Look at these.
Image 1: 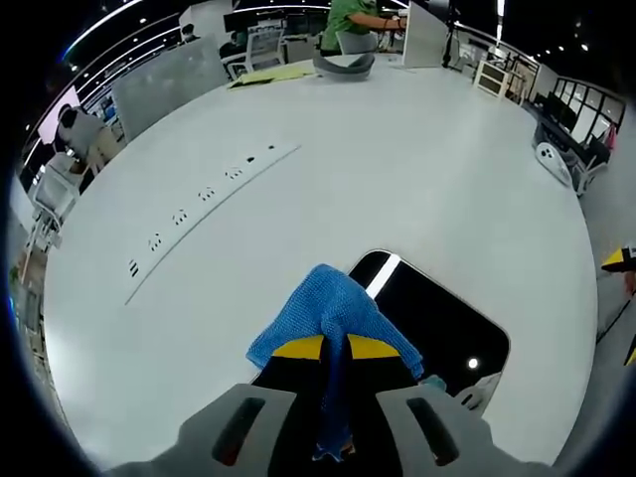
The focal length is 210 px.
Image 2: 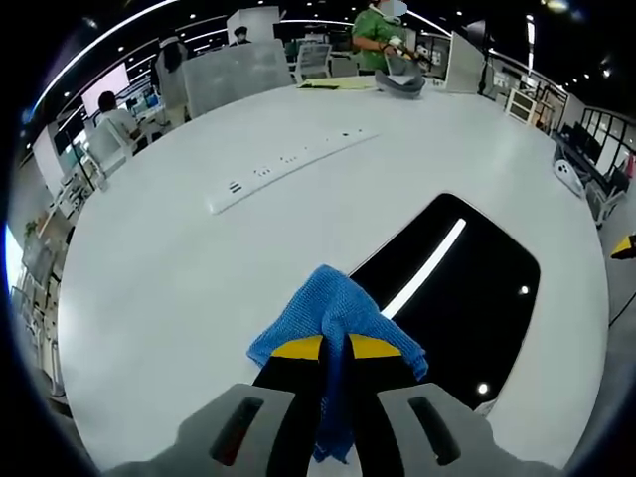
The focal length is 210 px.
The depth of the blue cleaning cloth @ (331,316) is 11.7 cm.
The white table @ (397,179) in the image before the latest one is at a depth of 22.2 cm.
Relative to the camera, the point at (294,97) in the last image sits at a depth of 51.8 cm.
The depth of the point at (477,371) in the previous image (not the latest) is 11.3 cm.
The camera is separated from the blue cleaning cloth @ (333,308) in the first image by 11.4 cm.
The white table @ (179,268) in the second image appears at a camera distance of 17.7 cm.
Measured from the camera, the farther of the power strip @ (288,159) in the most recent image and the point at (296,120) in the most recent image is the point at (296,120) in the most recent image.
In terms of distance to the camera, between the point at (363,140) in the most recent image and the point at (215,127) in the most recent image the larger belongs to the point at (215,127) in the most recent image.
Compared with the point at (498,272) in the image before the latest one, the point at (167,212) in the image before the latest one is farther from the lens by 4.6 cm.
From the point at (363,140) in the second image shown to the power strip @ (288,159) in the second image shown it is 12.6 cm.
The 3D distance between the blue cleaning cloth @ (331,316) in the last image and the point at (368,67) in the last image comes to 163.8 cm.
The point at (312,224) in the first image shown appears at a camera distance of 19.1 cm.
